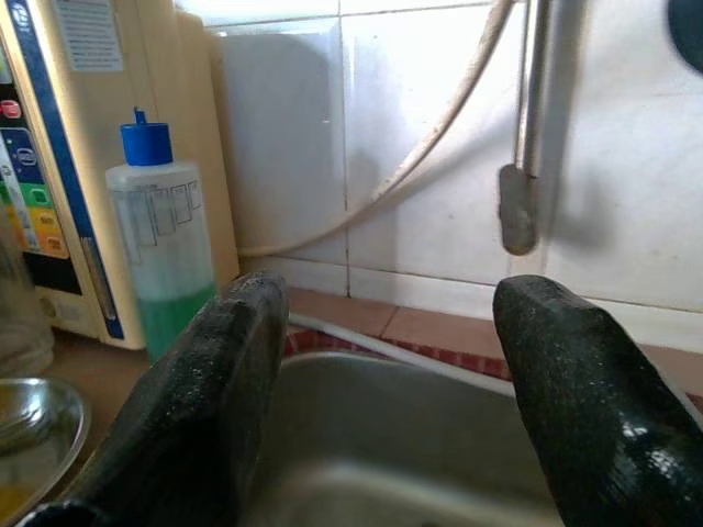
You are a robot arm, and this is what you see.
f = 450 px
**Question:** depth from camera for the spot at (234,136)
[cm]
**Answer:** ~46.3 cm

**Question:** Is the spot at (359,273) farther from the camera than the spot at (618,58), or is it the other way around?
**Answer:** The spot at (359,273)

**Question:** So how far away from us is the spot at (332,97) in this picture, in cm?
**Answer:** ~41.2 cm

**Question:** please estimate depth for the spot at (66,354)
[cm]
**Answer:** ~38.1 cm

